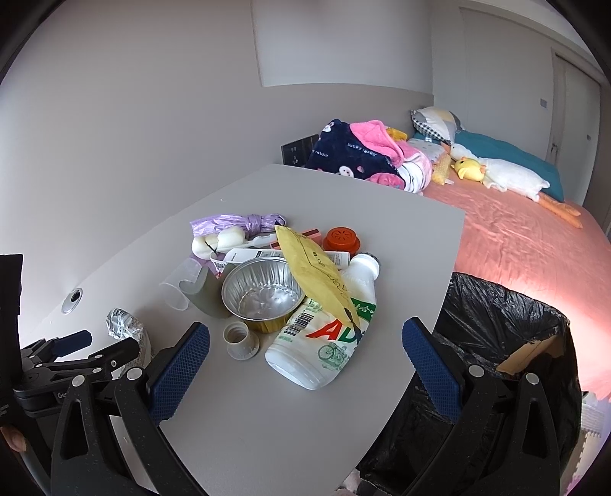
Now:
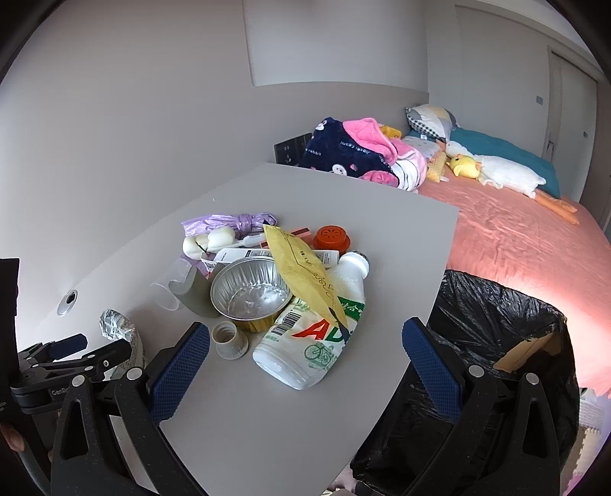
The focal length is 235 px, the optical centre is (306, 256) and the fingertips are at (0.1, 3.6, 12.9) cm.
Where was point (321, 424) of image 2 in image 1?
[333, 425]
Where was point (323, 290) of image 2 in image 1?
[338, 291]
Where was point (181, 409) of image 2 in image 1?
[183, 409]
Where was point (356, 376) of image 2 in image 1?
[367, 376]
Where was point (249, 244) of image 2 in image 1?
[259, 244]
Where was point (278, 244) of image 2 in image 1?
[290, 245]
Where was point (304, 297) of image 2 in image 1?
[319, 298]
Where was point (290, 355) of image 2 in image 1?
[304, 356]
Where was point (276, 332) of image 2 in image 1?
[289, 332]
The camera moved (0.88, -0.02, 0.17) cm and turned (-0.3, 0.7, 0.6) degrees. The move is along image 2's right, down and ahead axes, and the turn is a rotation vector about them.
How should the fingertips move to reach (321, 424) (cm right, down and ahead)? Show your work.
Same point in image 1: (333, 425)
Lens distortion: too large to triangulate
Estimated depth ~ 14.7 cm
Right of the camera ~ 1.2 cm
Down from the camera ~ 13.0 cm
Offset = (right, down, depth) - fingertips = (1.2, 13.0, 14.7) - (0.1, 3.6, 12.9) = (1.1, 9.4, 1.8) cm
Would the fingertips close on that exact spot? no
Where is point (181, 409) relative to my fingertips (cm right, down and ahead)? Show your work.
Same point in image 1: (183, 409)
Lens distortion: too large to triangulate
Estimated depth ~ 15.6 cm
Right of the camera ~ -11.3 cm
Down from the camera ~ 13.7 cm
Offset = (right, down, depth) - fingertips = (-11.3, 13.7, 15.6) - (0.1, 3.6, 12.9) = (-11.4, 10.1, 2.7) cm
Would the fingertips close on that exact spot? no
